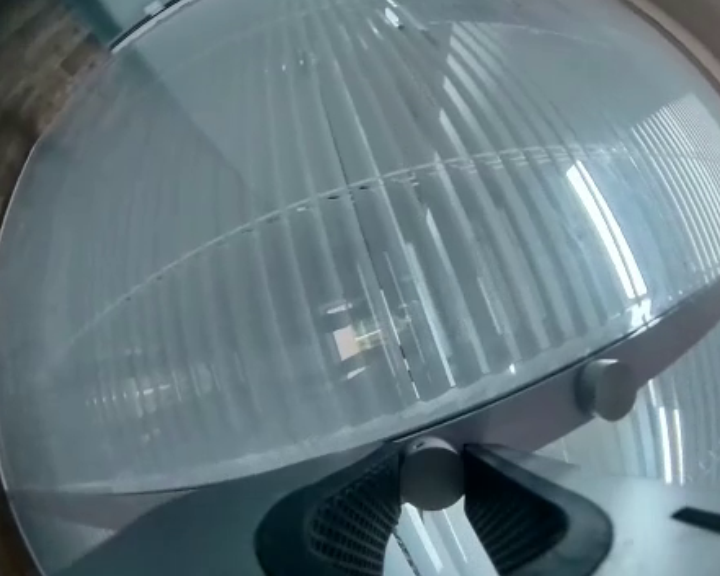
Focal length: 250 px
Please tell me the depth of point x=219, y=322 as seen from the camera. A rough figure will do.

6 inches

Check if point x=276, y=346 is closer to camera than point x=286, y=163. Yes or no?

yes

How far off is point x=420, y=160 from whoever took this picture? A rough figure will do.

6 inches

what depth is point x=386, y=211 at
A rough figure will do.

6 inches

